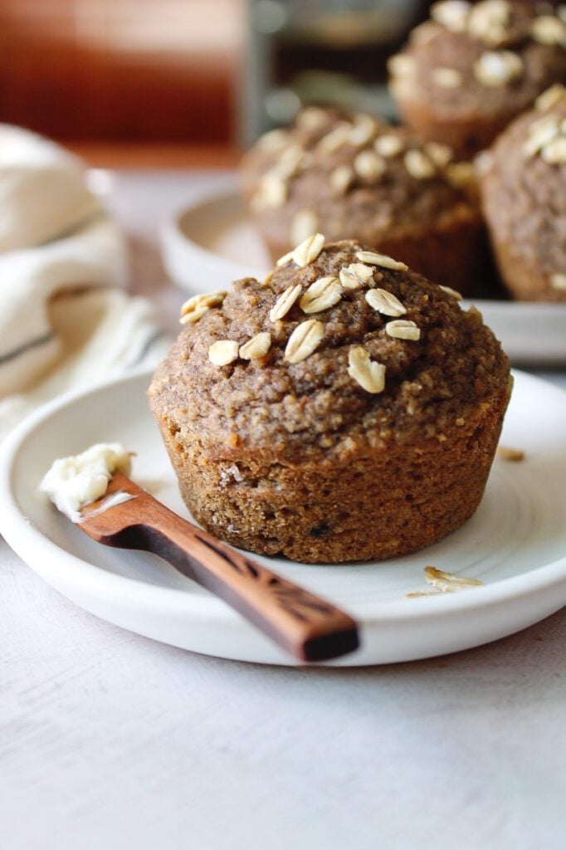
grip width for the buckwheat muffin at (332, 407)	7.4 cm
